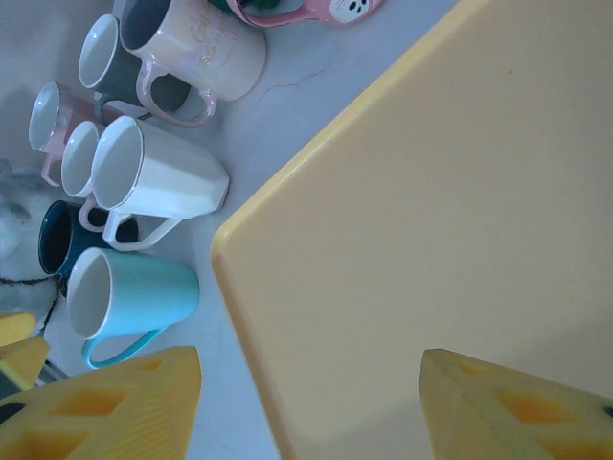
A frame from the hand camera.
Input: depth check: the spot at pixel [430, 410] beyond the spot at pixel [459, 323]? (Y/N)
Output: N.
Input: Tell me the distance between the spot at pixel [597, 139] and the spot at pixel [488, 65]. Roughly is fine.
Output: About 9 cm.
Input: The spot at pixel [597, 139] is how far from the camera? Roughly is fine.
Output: Approximately 22 cm.
